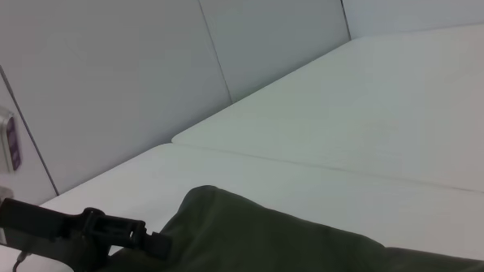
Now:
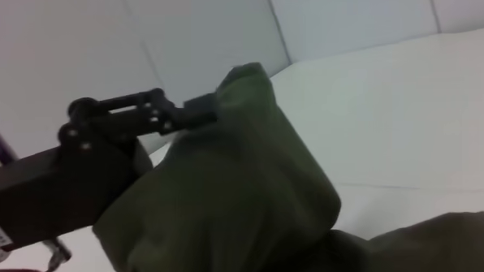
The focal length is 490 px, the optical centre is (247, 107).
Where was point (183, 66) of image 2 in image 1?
[240, 35]
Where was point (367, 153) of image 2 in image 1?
[433, 147]
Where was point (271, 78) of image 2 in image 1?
[329, 53]
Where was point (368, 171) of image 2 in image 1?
[434, 168]
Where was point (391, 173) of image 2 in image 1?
[461, 173]
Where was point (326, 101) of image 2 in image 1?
[388, 83]
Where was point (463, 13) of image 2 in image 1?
out of view
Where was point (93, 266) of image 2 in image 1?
hidden
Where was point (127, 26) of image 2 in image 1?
out of view
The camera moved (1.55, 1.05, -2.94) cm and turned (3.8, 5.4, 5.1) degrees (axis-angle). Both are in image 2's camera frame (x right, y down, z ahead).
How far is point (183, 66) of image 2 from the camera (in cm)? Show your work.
In image 1: (240, 35)
Lens distortion: small
Corrected for the turn = (240, 35) rotated by (-3.8, -5.4, -5.1) degrees = (189, 71)
Shift in x = 189 - 183 = 6 px, too small to triangulate
Estimated depth ~ 108.4 cm
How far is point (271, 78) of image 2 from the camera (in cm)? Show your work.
In image 1: (329, 53)
Lens distortion: small
Corrected for the turn = (329, 53) rotated by (-3.8, -5.4, -5.1) degrees = (278, 81)
Shift in x = 278 - 271 = 7 px, too small to triangulate
Estimated depth ~ 124.7 cm
